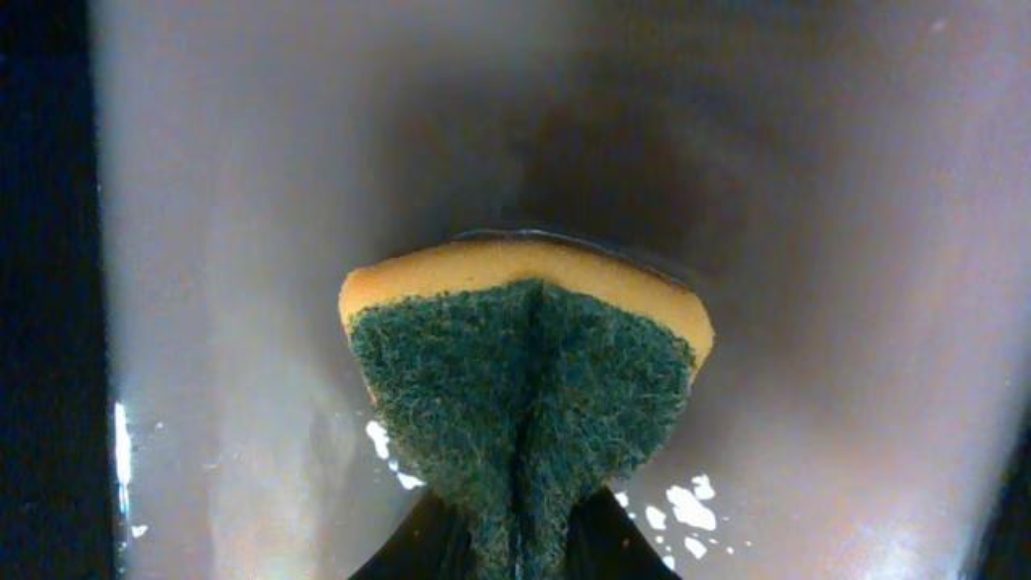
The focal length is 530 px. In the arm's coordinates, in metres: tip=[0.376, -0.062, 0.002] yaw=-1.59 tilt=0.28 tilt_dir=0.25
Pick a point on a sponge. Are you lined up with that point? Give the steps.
Sponge: pixel (532, 347)
Going straight down, the gripper lands at: (518, 457)
Gap right in the image ≈ 0.002 m
Gap up in the image ≈ 0.028 m
Image right, in the arm's axes = (cos(yaw), sin(yaw)) = (cos(-1.59), sin(-1.59)) = (-0.019, -1.000)
Image up, in the arm's axes = (-sin(yaw), cos(yaw)) = (1.000, -0.019)
Move = gap right × image right + gap up × image up = 0.002 × (-0.019, -1.000) + 0.028 × (1.000, -0.019) = (0.028, -0.003) m
New position = tip + move = (0.376, -0.062) + (0.028, -0.003) = (0.404, -0.065) m
Length of the move = √(0.028² + (-0.003)²) = 0.028 m
Lined up (within 0.02 m)? 0.028 ≥ 0.02, so no
